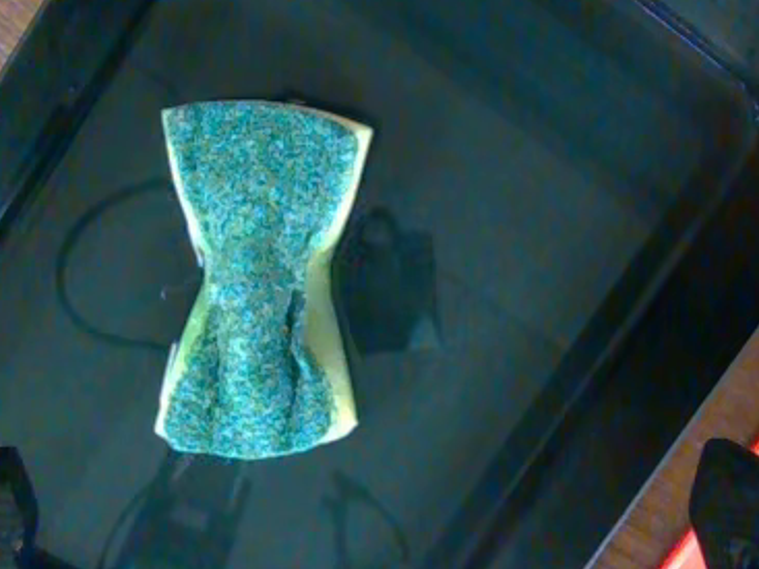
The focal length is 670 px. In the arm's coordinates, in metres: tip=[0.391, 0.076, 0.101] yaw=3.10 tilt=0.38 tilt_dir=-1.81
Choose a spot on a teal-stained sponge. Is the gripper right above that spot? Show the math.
Teal-stained sponge: at (267, 158)
Where the gripper would land: (339, 340)
Gap right in the image: about -0.018 m
Gap up in the image: about 0.048 m
Image right, in the arm's axes = (cos(yaw), sin(yaw)) = (cos(3.10), sin(3.10)) = (-0.999, 0.042)
Image up, in the arm's axes = (-sin(yaw), cos(yaw)) = (-0.042, -0.999)
Move = gap right * image right + gap up * image up = -0.018 * (-0.999, 0.042) + 0.048 * (-0.042, -0.999) = (0.016, -0.049) m
Target = tip + move = (0.391, 0.076) + (0.016, -0.049) = (0.407, 0.027) m
Length of the move = sqrt(0.016^2 + (-0.049)^2) = 0.052 m
Lined up (within 0.02 m)? 0.052 >= 0.02, so no
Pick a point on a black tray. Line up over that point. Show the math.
Black tray: at (621, 106)
Where the gripper would land: (339, 340)
Gap right in the image: about 0.085 m
Gap up in the image: about 0.067 m
Image right, in the arm's axes = (cos(yaw), sin(yaw)) = (cos(3.10), sin(3.10)) = (-0.999, 0.042)
Image up, in the arm's axes = (-sin(yaw), cos(yaw)) = (-0.042, -0.999)
Move = gap right * image right + gap up * image up = 0.085 * (-0.999, 0.042) + 0.067 * (-0.042, -0.999) = (-0.088, -0.063) m
Target = tip + move = (0.391, 0.076) + (-0.088, -0.063) = (0.303, 0.013) m
Length of the move = sqrt((-0.088)^2 + (-0.063)^2) = 0.108 m
Lined up before moving (within 0.02 m)? 0.108 >= 0.02, so no
